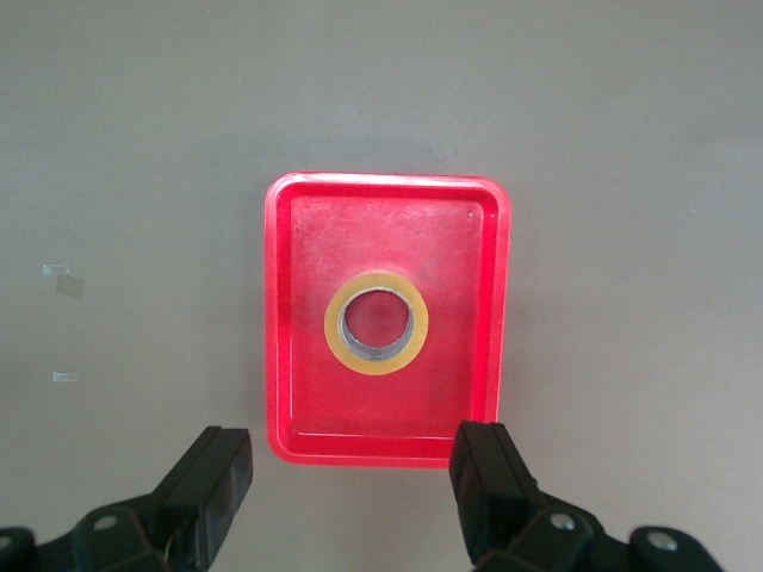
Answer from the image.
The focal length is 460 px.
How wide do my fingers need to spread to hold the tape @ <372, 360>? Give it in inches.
4.4 inches
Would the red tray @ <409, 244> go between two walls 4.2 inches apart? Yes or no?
no
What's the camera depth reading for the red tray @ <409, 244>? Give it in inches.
21.0 inches
